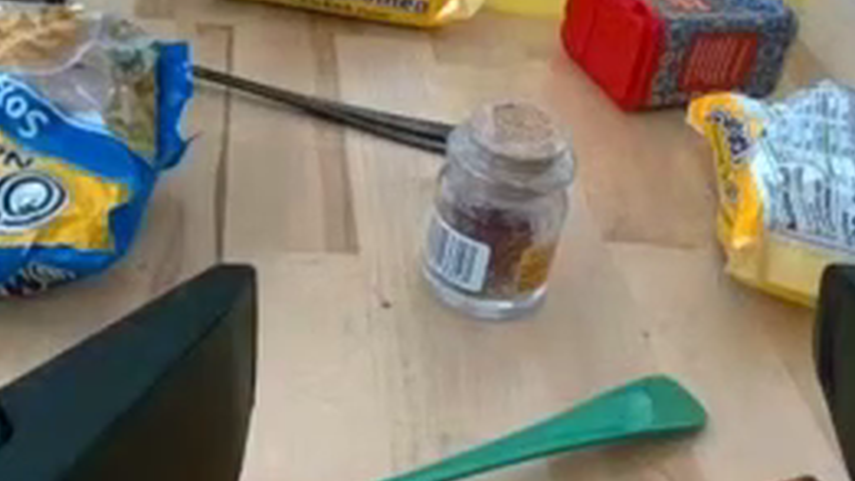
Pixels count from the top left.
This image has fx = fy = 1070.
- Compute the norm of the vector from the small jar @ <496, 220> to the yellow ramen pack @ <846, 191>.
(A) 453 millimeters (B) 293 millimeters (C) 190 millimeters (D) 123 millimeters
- (D) 123 millimeters
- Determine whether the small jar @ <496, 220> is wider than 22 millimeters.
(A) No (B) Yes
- (B) Yes
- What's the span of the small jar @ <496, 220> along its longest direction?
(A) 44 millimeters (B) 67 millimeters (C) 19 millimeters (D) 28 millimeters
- (B) 67 millimeters
